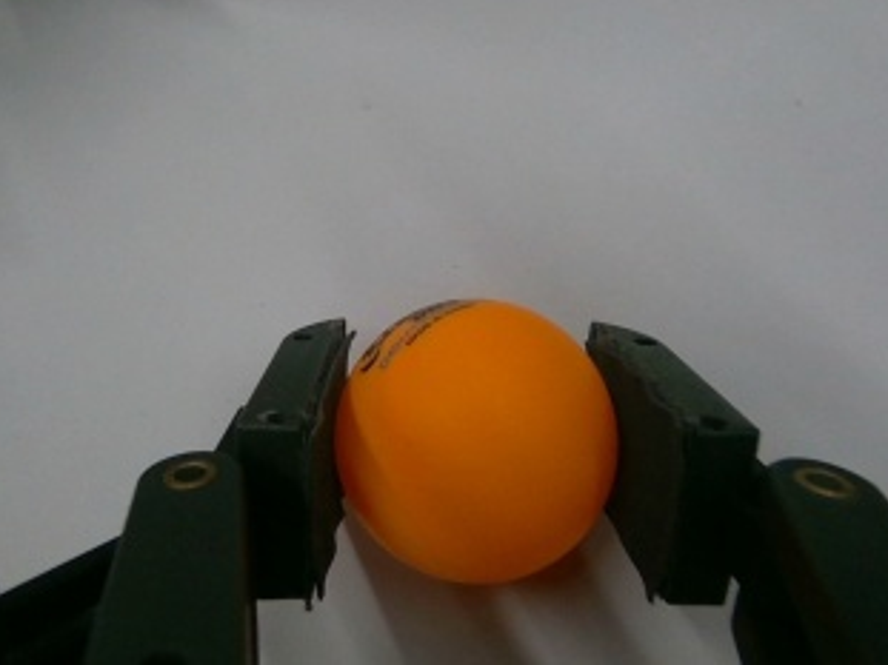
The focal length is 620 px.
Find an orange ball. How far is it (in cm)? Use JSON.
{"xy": [475, 429], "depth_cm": 6.2}
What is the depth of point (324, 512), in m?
0.072
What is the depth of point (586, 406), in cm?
6.9
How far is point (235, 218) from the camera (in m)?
0.141
